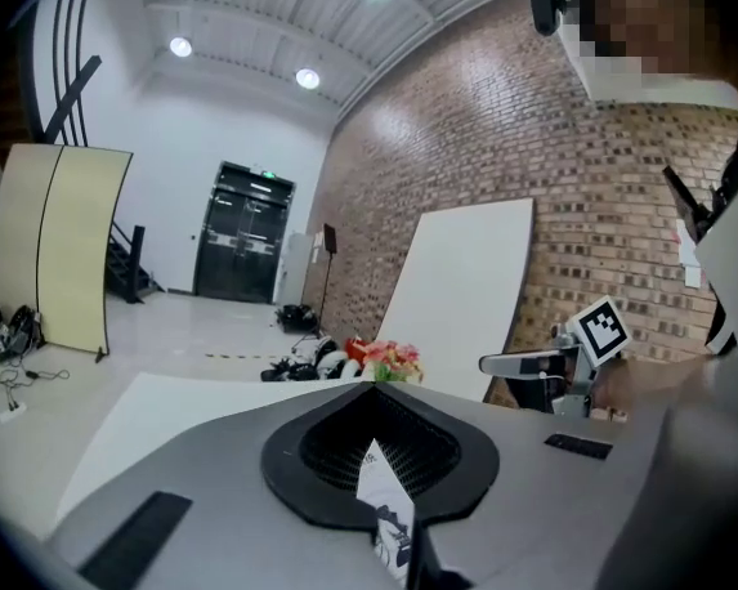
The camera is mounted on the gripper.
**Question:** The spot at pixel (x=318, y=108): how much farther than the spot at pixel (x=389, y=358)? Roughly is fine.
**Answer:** Close to 3.7 m.

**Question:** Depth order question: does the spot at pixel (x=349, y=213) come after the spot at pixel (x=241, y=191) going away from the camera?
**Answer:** No.

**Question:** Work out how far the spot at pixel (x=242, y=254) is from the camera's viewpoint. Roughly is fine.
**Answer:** I'd estimate 4.2 m.

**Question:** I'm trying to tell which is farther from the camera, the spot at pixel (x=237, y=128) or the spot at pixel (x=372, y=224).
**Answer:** The spot at pixel (x=237, y=128), by depth.

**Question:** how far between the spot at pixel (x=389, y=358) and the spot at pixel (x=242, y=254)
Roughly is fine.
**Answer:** I'd say 5.0 m.

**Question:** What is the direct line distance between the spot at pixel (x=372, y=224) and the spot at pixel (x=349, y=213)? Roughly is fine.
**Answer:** Somewhere around 0.8 m.

